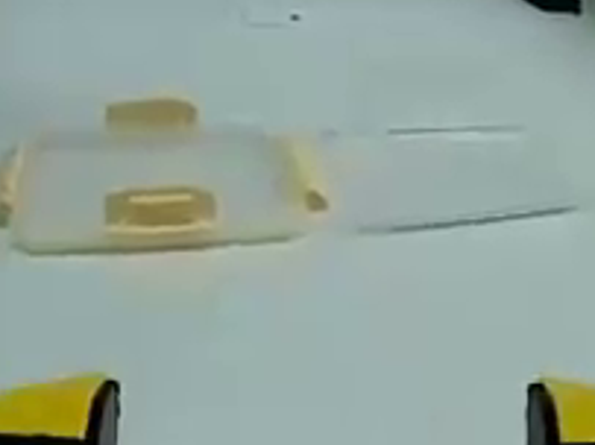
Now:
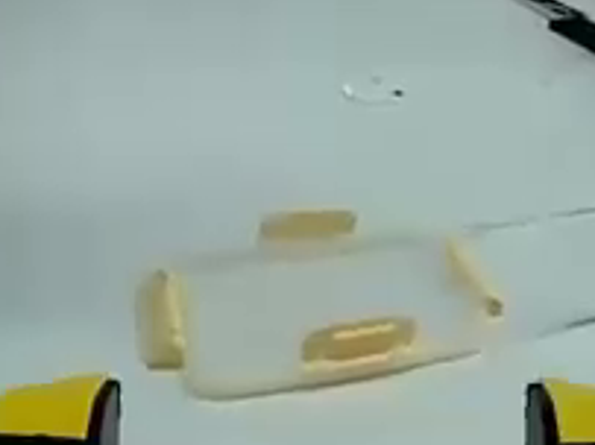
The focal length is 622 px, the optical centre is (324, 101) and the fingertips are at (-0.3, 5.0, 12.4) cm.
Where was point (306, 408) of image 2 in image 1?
[120, 269]
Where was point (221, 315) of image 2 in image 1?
[53, 184]
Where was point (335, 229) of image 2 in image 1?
[176, 120]
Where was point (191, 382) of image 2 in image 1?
[13, 237]
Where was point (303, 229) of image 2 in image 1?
[146, 118]
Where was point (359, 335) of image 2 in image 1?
[156, 201]
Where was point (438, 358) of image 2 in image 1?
[248, 238]
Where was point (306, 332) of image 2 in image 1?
[106, 195]
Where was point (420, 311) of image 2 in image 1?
[222, 189]
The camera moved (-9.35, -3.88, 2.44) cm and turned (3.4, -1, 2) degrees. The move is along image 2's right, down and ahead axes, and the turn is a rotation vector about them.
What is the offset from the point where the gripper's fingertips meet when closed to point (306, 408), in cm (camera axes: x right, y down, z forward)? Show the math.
Match in image 1: (120, 269)
Lens distortion: too large to triangulate
Estimated depth ≈ 27.5 cm
Right of the camera ≈ -0.9 cm
Down from the camera ≈ 14.9 cm
From the fingertips = (right, down, depth) − fingertips = (-0.9, 14.9, 27.5) − (-0.3, 5.0, 12.4) = (-0.6, 9.9, 15.1) cm
Would the fingertips close on that exact spot? no
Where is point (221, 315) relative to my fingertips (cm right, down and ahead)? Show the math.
Match in image 1: (53, 184)
Lens distortion: too large to triangulate
Estimated depth ≈ 32.7 cm
Right of the camera ≈ -5.7 cm
Down from the camera ≈ 11.9 cm
From the fingertips = (right, down, depth) − fingertips = (-5.7, 11.9, 32.7) − (-0.3, 5.0, 12.4) = (-5.4, 6.9, 20.3) cm
Would the fingertips close on that exact spot? no
